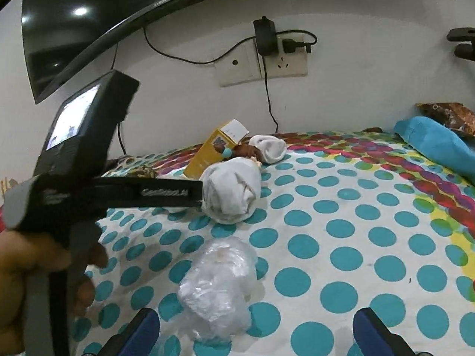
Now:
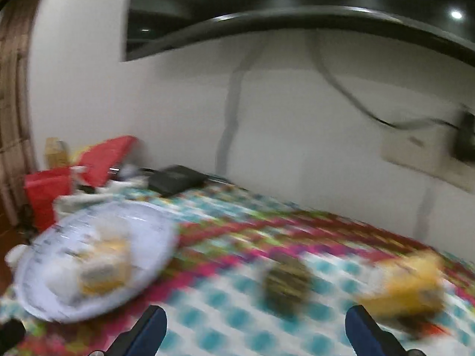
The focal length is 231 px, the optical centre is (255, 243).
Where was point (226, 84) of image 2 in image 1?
hidden
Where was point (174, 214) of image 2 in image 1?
hidden
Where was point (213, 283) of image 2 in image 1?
hidden
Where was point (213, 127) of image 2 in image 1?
hidden
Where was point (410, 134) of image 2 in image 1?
[230, 60]
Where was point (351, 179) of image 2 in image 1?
[204, 113]
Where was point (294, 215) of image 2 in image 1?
[172, 156]
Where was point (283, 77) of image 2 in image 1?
[138, 68]
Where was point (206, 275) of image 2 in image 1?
hidden
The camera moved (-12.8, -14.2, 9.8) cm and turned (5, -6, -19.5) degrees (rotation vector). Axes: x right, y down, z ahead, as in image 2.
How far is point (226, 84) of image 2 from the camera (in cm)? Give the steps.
Match in image 1: hidden, so can't triangulate
Depth ≈ 35.4 cm
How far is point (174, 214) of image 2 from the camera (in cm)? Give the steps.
Match in image 1: hidden, so can't triangulate
Depth ≈ 36.2 cm
